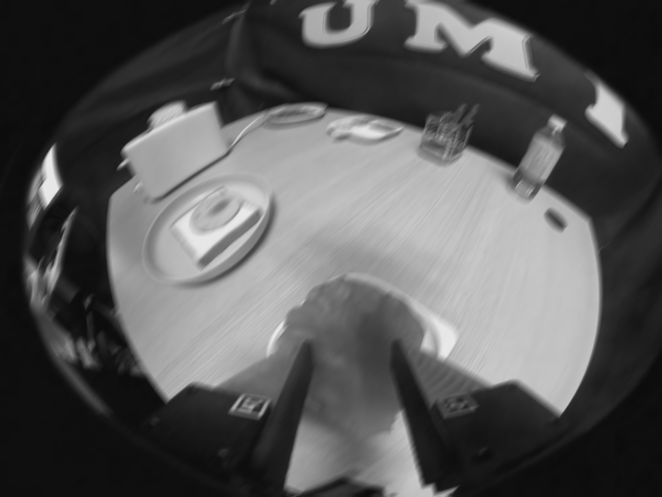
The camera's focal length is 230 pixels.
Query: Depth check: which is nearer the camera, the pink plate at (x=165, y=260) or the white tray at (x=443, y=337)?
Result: The nearer one is the white tray.
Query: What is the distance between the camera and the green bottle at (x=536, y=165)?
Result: Looks like 24.9 cm.
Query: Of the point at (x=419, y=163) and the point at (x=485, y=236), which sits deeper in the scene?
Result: That would be the point at (x=419, y=163).
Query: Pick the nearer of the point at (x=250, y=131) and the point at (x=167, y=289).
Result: The point at (x=167, y=289) is in front.
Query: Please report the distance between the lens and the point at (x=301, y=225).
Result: About 29.5 cm.
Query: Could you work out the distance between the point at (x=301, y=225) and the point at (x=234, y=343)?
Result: Close to 18.4 cm.
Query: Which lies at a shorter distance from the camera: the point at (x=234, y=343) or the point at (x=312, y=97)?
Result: Should be the point at (x=234, y=343).
